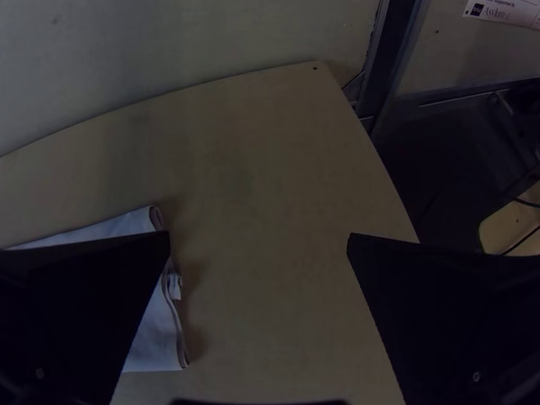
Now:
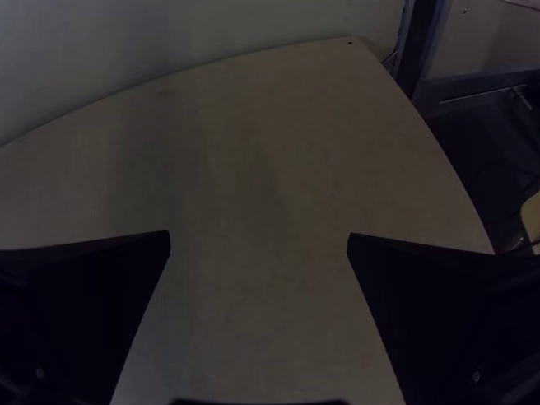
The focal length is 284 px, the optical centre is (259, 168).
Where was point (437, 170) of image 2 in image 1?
[383, 197]
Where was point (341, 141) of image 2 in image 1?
[295, 169]
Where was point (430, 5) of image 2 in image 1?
[399, 27]
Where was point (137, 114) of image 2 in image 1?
[119, 137]
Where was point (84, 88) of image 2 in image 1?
[71, 109]
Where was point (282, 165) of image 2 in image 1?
[241, 191]
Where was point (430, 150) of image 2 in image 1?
[378, 177]
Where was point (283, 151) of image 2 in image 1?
[243, 178]
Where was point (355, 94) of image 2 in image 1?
[313, 122]
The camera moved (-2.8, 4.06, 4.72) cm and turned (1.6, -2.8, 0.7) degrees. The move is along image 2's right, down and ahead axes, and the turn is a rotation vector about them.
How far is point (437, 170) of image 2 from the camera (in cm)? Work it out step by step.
Match in image 1: (383, 197)
Lens distortion: too large to triangulate
Depth by eye: about 27.1 cm
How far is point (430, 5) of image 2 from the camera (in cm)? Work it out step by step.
Match in image 1: (399, 27)
Lens distortion: too large to triangulate
Depth by eye: about 37.7 cm
